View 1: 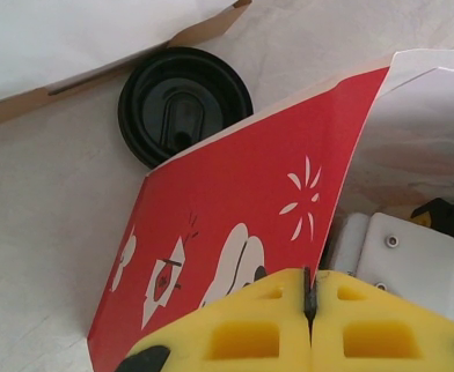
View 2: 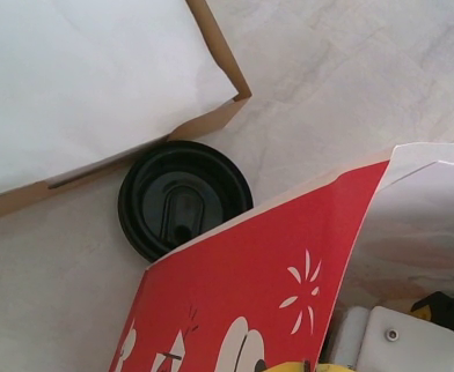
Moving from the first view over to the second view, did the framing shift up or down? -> up
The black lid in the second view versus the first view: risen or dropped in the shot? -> dropped
